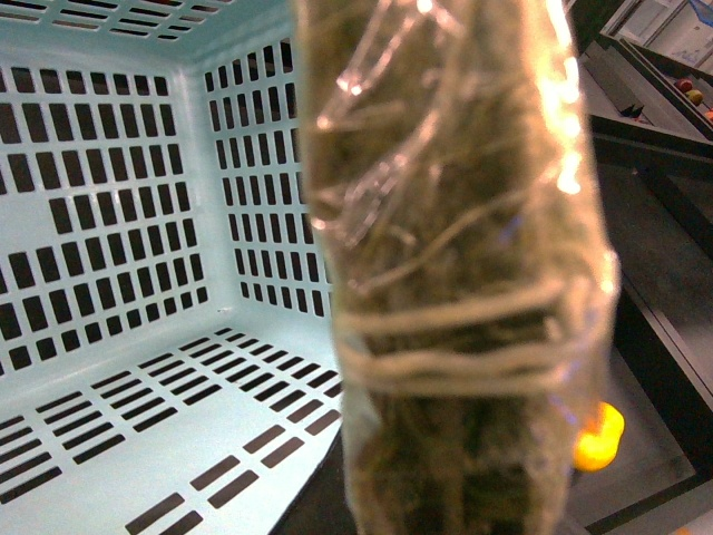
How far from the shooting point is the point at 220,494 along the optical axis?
193 mm

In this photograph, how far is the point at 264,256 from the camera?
32.3 cm

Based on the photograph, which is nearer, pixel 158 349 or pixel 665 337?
pixel 158 349

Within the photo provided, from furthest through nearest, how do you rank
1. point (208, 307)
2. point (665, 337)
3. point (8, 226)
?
point (665, 337)
point (208, 307)
point (8, 226)

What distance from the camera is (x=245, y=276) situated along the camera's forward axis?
341mm

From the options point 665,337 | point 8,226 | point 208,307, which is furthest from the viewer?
point 665,337

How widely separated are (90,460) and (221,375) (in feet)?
0.275

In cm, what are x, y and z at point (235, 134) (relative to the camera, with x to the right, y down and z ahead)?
(-8.3, -9.6, 30.4)

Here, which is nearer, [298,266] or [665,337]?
[298,266]

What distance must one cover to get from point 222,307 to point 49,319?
116 mm

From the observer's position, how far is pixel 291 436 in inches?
8.89

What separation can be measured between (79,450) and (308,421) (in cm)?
11.7

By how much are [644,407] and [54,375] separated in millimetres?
797

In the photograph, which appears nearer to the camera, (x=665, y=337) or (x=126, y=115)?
(x=126, y=115)

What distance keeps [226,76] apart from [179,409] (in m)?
0.214

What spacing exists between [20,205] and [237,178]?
12.9 centimetres

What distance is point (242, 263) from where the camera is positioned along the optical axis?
339mm

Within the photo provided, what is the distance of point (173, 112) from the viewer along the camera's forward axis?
0.304 m

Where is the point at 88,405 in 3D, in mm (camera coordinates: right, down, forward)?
(-159, 78, 262)

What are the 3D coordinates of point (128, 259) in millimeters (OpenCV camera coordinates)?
(-154, -10, 299)

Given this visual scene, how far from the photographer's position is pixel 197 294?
13.43 inches

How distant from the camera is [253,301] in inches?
13.48

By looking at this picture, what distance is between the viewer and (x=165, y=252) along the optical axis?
31.8 centimetres
